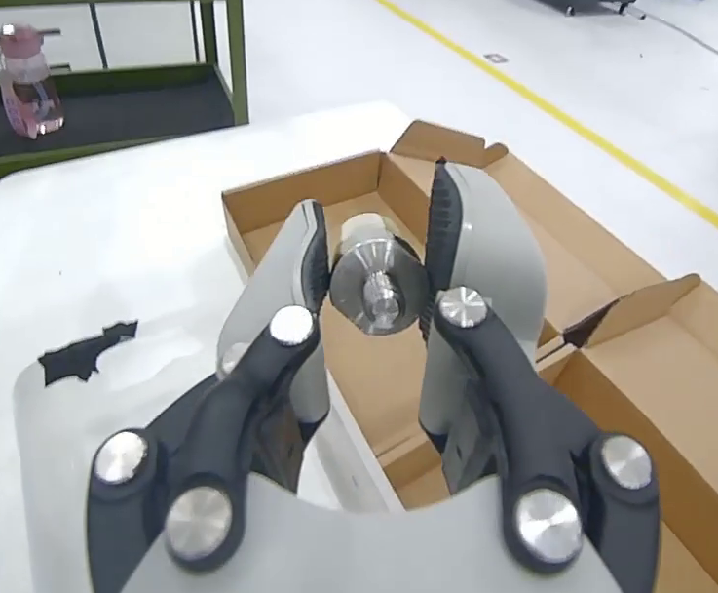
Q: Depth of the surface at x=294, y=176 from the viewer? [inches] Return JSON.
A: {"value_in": 21.1}
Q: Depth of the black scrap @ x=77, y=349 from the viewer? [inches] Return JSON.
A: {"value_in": 14.0}
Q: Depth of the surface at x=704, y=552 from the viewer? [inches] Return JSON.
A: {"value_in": 14.4}
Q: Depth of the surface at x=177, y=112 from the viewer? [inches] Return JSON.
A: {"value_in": 40.6}
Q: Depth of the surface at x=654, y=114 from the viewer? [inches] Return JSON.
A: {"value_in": 81.4}
